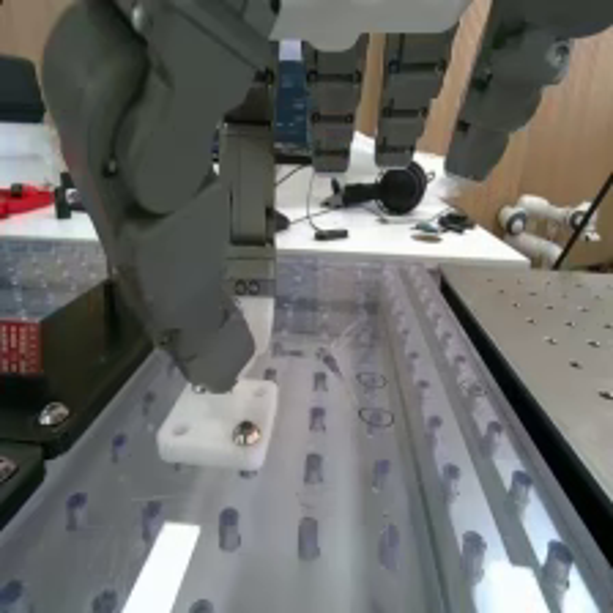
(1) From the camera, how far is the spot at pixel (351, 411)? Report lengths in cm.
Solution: Around 16.2 cm.
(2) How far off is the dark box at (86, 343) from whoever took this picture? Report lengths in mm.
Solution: I'd say 187 mm.
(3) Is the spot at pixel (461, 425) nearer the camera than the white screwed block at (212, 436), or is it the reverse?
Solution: Going with the white screwed block at (212, 436).
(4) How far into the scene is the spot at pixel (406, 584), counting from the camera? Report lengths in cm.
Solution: The camera is 10.1 cm from the spot at pixel (406, 584).
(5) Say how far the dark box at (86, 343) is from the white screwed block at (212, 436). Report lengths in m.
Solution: 0.096 m
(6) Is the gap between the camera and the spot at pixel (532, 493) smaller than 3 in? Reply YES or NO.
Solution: NO.
